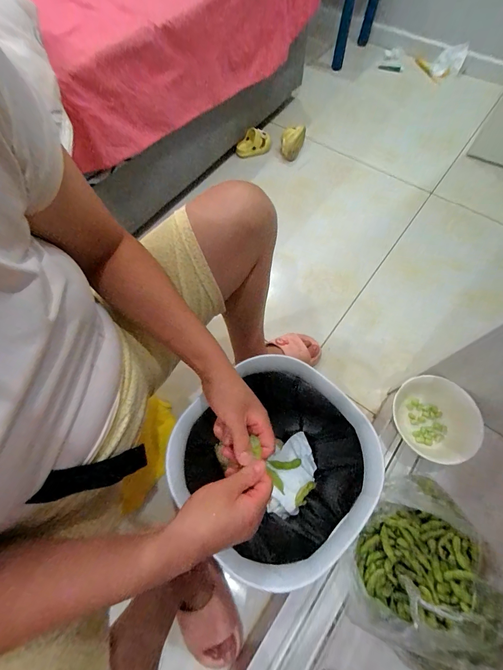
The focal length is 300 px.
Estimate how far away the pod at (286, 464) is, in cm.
55.5
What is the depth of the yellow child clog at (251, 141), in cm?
113.5
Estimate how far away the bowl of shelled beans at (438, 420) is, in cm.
57.0
